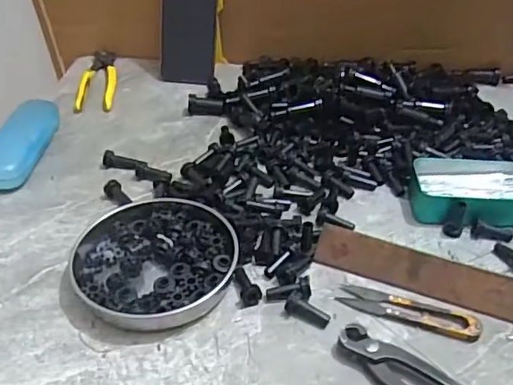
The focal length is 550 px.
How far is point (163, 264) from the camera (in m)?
0.471
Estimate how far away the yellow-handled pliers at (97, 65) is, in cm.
76.0
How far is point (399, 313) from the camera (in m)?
0.452
